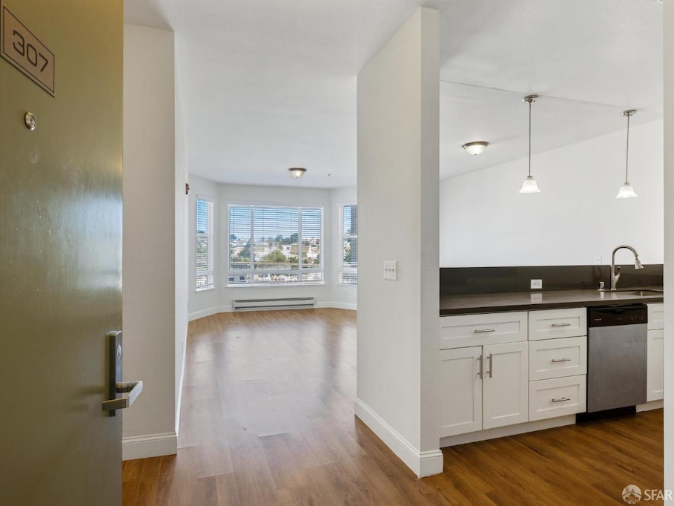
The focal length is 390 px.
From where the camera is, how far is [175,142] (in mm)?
2381

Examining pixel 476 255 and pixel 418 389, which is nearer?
pixel 418 389

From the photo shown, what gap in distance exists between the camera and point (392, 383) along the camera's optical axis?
2.43 meters

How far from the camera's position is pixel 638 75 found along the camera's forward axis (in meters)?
3.08

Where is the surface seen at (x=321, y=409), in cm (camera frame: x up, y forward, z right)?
(-122, 301, -12)

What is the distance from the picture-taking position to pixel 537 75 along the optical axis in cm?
307

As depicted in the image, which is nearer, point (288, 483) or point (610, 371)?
point (288, 483)

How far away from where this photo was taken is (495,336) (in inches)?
99.5

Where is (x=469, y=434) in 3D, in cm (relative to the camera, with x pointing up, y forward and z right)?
(-117, 252, 85)

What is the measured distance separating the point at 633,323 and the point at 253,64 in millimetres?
3381

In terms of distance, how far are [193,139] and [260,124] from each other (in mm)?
1108

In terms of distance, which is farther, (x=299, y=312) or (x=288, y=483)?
(x=299, y=312)

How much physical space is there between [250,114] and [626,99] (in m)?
3.47

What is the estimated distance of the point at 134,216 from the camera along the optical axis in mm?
2258

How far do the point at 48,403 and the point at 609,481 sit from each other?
8.60ft

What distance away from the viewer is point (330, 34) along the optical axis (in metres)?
2.40

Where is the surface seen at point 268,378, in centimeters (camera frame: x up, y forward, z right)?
(-122, 374, -68)

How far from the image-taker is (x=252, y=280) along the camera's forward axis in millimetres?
8085

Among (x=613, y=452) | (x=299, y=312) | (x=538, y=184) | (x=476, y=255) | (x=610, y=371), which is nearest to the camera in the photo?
(x=613, y=452)

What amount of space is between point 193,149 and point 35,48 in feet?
16.3

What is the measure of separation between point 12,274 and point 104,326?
0.35 metres

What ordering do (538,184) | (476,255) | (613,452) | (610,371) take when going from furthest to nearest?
(476,255) → (538,184) → (610,371) → (613,452)

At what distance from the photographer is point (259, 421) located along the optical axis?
2767 millimetres
